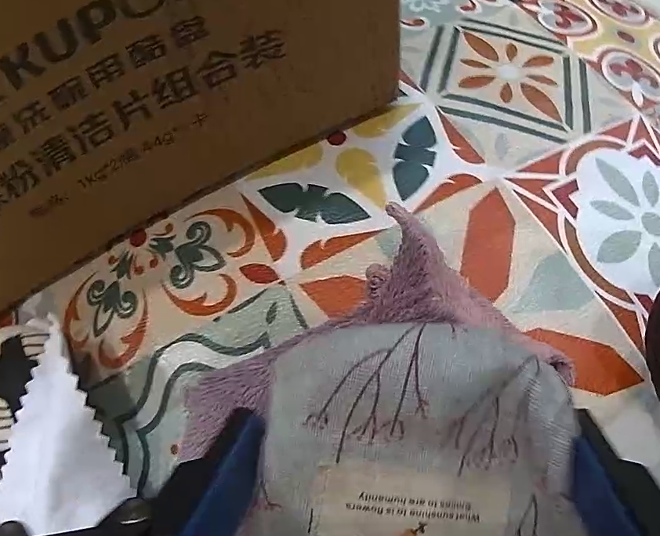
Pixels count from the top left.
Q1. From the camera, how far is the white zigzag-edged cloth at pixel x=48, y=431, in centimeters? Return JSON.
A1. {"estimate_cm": 12}

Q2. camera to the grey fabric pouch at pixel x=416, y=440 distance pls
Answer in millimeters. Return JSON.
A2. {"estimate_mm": 98}

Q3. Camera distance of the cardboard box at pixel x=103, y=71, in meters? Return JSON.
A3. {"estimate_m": 0.12}

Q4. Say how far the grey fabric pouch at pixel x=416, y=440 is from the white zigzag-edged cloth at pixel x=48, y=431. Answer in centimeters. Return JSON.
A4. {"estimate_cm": 10}

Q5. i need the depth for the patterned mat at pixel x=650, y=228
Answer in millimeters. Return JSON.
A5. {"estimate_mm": 160}

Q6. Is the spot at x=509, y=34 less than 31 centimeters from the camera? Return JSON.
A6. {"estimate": true}

